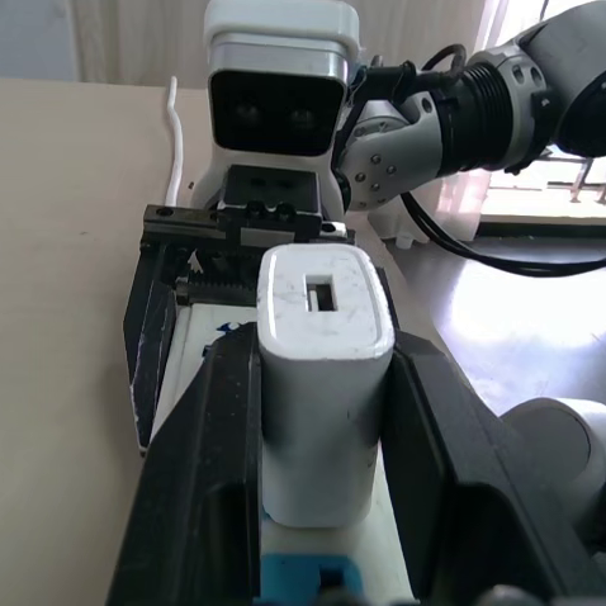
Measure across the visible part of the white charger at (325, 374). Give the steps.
True size ~ 5.9 cm
Edge pixels: (325, 244), (325, 528)
Size in the image = 528 - 244 = 284 px
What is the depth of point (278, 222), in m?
0.176
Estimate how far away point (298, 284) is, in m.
0.096
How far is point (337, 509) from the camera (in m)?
0.099
